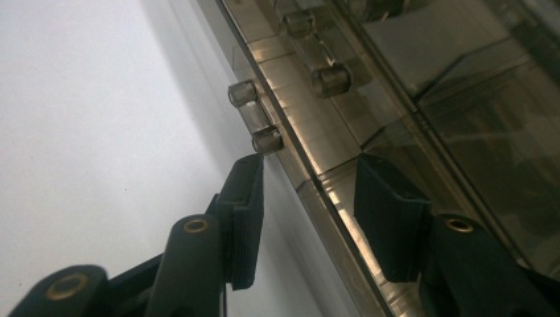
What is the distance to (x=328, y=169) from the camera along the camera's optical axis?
9.6 cm

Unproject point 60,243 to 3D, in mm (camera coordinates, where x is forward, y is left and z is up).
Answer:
(113, 87, -34)

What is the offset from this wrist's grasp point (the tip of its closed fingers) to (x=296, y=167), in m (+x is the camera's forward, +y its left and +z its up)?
(-0.007, 0.003, 0.003)

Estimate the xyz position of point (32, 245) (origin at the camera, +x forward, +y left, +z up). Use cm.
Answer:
(11.1, 9.6, -3.4)

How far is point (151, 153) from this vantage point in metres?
0.131

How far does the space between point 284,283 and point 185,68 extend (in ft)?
0.383

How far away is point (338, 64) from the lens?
9.9 cm

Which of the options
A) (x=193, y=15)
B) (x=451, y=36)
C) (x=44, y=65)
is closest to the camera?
(x=451, y=36)

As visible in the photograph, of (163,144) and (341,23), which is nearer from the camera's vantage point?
(341,23)

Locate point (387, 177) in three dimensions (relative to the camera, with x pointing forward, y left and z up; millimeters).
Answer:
(77, -29, -5)

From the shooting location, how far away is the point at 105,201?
0.121 m

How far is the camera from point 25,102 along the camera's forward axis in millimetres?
130

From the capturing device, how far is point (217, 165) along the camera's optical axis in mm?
135

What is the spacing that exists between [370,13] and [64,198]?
0.134 metres

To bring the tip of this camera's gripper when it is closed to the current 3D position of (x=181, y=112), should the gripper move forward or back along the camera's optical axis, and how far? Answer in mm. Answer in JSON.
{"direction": "forward", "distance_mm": 29}

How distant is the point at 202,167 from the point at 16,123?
83mm

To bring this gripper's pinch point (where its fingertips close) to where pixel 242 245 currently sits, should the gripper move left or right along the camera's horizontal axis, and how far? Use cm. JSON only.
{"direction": "left", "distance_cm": 1.8}

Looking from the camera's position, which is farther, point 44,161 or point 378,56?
point 44,161

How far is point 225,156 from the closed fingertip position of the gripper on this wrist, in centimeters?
4.3

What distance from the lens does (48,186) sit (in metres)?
0.119

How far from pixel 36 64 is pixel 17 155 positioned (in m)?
0.047

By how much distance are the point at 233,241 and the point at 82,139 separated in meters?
0.103

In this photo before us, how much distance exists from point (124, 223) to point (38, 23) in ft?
0.377

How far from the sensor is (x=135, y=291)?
0.061 m

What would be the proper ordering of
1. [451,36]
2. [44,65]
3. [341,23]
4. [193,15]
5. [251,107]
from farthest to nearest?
[193,15], [44,65], [251,107], [341,23], [451,36]

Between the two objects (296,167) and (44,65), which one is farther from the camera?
(44,65)

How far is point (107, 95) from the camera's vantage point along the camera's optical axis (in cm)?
13.8
